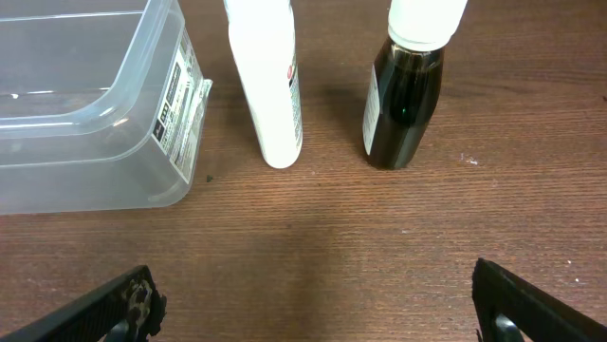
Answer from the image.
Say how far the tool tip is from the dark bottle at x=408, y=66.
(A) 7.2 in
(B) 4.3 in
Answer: B
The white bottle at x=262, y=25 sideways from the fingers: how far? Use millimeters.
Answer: 16 mm to the left
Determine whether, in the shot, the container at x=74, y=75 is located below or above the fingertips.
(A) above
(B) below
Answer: A
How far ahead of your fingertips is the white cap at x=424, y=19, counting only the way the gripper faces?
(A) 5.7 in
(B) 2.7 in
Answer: B
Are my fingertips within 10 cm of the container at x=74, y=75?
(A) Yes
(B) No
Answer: B
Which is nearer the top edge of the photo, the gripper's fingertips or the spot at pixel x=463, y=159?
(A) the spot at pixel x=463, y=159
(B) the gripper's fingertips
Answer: A
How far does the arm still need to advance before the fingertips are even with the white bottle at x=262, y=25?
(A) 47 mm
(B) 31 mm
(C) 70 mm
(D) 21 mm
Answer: C
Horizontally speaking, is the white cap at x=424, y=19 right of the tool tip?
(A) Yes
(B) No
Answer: A
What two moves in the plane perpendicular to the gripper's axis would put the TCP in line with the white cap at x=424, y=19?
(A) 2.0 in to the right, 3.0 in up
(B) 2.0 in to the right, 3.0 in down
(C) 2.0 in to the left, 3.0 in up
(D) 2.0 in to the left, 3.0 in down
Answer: A
